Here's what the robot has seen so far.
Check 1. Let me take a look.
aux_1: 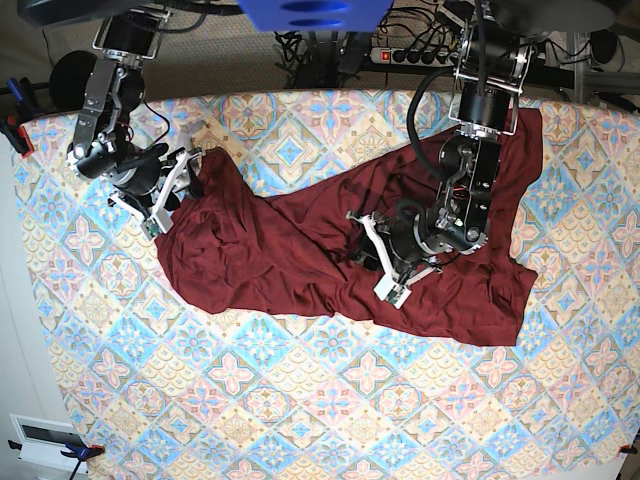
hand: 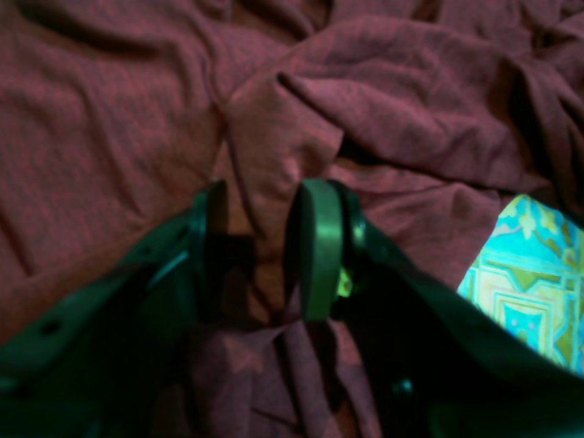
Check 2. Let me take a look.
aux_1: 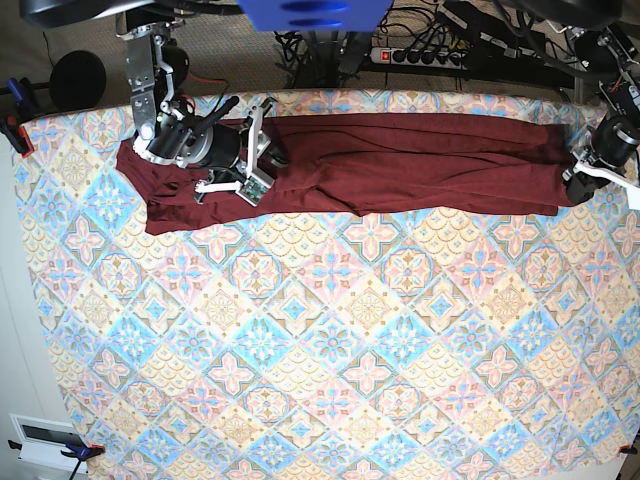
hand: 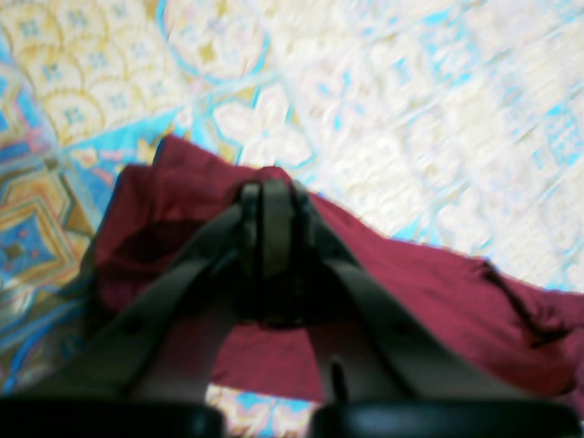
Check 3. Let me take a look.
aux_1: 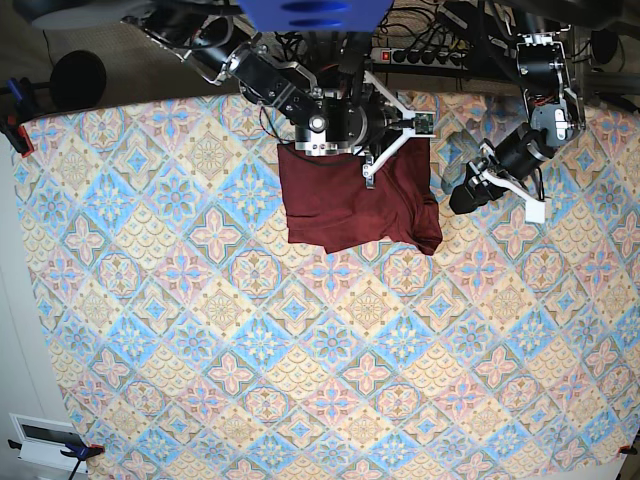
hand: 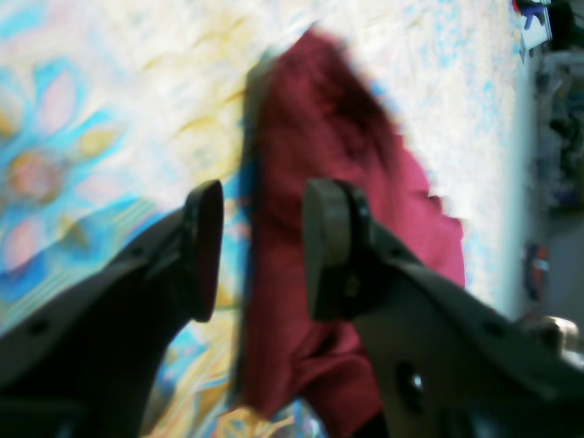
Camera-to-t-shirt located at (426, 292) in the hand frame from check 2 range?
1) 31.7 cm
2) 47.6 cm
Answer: 1) 31.7 cm
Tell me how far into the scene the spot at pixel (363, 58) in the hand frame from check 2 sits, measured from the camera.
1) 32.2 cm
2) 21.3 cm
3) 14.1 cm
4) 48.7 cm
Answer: 1) 32.2 cm
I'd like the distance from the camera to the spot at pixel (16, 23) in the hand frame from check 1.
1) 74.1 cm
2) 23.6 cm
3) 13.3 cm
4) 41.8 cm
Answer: 3) 13.3 cm
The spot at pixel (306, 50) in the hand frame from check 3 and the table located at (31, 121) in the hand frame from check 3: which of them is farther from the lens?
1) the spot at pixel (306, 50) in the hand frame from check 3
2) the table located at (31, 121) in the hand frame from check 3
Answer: 1) the spot at pixel (306, 50) in the hand frame from check 3
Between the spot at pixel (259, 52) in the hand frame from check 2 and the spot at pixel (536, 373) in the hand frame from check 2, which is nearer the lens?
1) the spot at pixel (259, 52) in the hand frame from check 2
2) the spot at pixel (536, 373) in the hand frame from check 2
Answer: 1) the spot at pixel (259, 52) in the hand frame from check 2
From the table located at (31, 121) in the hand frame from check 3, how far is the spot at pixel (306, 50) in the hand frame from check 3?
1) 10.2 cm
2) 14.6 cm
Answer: 2) 14.6 cm
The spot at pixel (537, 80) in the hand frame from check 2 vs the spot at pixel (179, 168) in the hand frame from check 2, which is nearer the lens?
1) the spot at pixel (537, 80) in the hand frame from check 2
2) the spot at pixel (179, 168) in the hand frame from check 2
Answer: 2) the spot at pixel (179, 168) in the hand frame from check 2
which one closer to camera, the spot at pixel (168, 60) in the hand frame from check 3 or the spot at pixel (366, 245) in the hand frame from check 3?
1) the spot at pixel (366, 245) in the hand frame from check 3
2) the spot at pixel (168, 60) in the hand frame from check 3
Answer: 1) the spot at pixel (366, 245) in the hand frame from check 3
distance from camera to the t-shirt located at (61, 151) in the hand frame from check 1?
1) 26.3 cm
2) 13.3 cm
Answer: 2) 13.3 cm
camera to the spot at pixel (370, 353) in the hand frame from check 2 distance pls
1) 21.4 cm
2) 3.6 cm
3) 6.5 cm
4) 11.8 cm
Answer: 3) 6.5 cm
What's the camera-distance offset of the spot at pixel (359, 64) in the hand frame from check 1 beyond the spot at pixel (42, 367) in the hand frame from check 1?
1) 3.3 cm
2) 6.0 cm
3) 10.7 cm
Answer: 3) 10.7 cm
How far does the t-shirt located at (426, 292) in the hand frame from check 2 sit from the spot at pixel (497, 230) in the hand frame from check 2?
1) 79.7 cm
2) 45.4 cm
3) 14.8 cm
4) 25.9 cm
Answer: 3) 14.8 cm
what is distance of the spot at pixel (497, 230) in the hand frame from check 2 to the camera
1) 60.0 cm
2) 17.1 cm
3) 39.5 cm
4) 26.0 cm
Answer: 3) 39.5 cm
